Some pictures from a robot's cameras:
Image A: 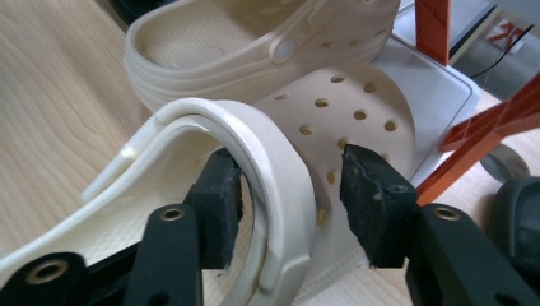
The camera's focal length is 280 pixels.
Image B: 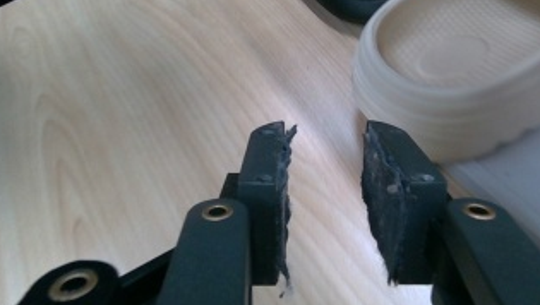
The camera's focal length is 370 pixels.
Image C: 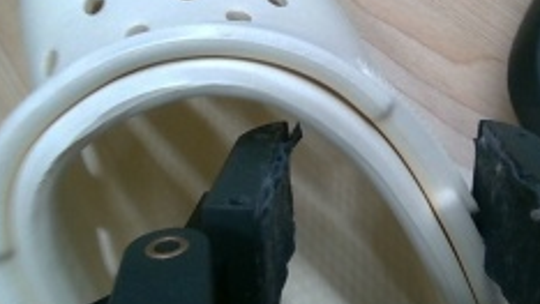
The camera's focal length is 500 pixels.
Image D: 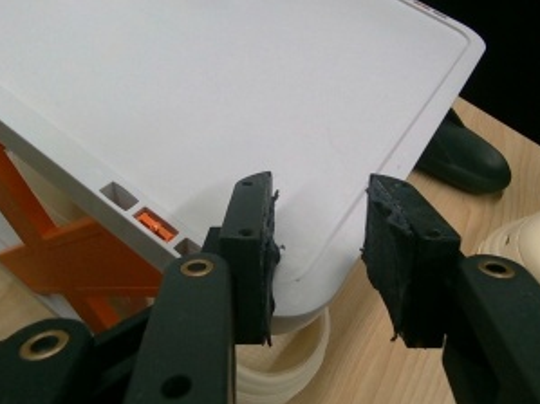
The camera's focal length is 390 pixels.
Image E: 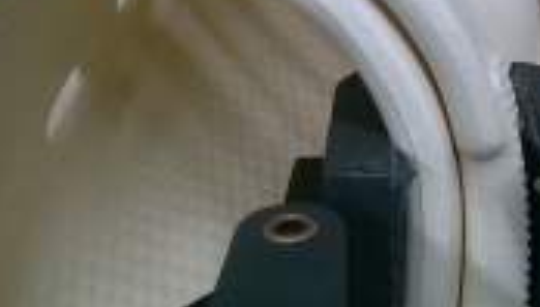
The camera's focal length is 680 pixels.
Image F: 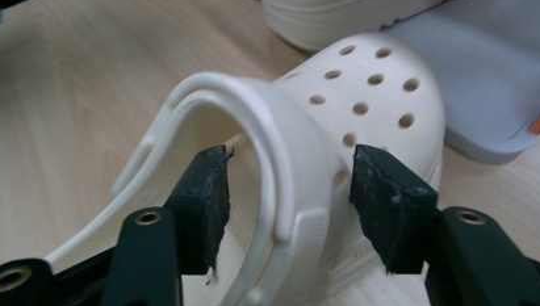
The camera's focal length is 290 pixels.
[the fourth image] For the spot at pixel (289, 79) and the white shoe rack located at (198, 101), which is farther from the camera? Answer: the spot at pixel (289, 79)
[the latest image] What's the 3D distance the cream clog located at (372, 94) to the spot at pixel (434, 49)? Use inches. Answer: 4.9 inches
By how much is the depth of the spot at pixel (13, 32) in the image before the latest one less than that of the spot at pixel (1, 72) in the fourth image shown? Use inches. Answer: 1.2 inches
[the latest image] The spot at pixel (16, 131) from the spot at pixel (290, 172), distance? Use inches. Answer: 10.8 inches
